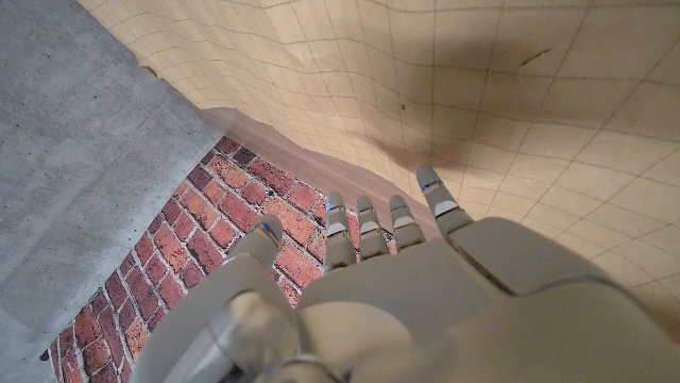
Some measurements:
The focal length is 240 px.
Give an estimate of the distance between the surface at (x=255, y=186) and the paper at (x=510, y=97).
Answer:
It's about 69.6 cm.
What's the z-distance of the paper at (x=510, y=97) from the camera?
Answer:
Its depth is about 12.1 cm.
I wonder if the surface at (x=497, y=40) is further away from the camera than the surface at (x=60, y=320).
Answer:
no
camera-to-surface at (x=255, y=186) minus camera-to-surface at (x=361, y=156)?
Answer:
That's about 43.2 cm.
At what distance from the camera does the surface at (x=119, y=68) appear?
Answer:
68.2 cm.
